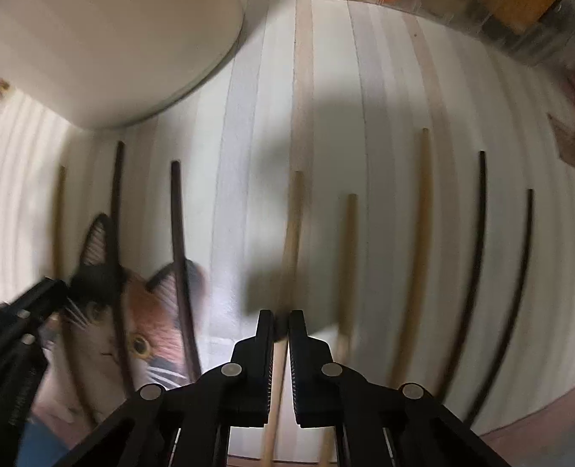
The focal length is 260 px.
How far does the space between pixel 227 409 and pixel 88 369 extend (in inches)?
6.41

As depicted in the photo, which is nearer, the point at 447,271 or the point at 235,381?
the point at 235,381

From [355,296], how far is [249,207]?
0.242 feet

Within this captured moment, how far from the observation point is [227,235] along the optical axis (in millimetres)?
138

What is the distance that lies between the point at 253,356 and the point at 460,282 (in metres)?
0.13

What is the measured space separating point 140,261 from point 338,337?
12.5 cm

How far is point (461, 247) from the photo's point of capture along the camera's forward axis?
132 millimetres

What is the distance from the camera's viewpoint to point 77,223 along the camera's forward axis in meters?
0.14

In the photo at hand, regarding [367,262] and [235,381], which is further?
[367,262]

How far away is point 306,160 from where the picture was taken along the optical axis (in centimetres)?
13.9

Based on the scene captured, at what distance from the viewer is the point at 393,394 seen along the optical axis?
60mm

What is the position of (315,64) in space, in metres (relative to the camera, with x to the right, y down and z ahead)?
(0.018, -0.112, 0.145)

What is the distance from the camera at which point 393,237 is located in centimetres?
13.4

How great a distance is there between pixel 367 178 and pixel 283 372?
0.11 metres

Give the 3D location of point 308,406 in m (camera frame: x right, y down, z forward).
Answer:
(0.006, 0.048, 0.061)

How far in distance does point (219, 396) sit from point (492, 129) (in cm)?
22.6

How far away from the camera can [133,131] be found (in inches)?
5.85

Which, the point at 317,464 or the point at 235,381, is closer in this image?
the point at 235,381

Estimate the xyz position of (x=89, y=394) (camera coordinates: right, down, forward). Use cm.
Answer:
(-15.9, 12.5, 13.2)

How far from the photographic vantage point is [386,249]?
0.439 feet

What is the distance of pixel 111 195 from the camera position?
0.479 feet
